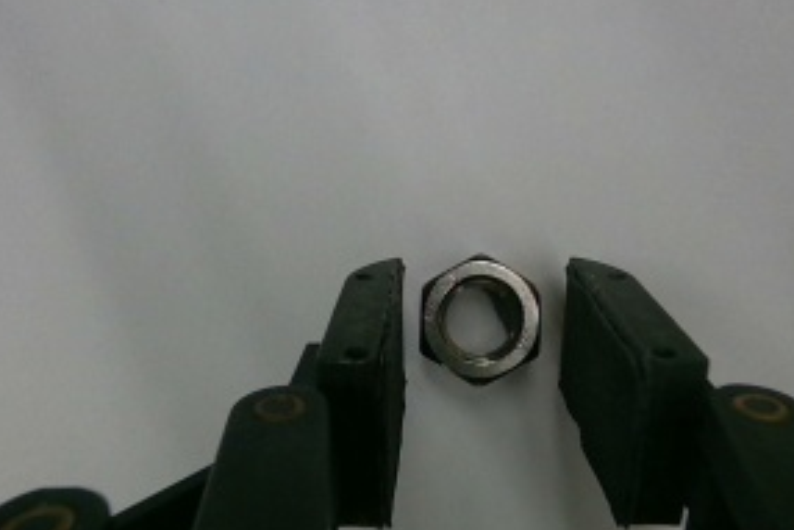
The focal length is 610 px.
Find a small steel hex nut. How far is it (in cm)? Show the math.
Position in the image: (481, 276)
Edges: (423, 348), (538, 291)
Size in the image = sqrt((538 - 423)^2 + (348 - 291)^2) = 128 px
Actual size: about 2.3 cm
Depth = focal length * actual size / size in the image = 610 * 2.3 / 128 = 11.0 cm
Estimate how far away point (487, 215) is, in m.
0.119
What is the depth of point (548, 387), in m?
0.116
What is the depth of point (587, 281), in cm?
8.8
